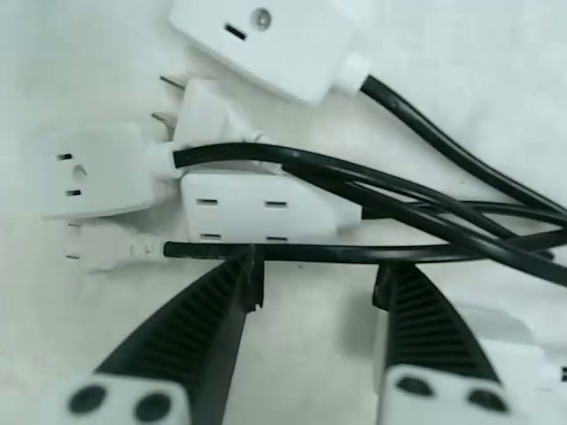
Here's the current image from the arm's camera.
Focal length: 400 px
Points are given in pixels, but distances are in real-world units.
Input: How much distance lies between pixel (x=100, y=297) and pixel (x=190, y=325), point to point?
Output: About 3.6 inches
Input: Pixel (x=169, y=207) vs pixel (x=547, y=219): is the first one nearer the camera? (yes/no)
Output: No
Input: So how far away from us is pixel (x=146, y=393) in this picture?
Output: About 2.9 inches
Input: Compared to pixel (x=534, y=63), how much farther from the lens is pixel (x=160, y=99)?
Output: About 0.9 inches
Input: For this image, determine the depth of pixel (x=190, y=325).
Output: About 3.8 inches
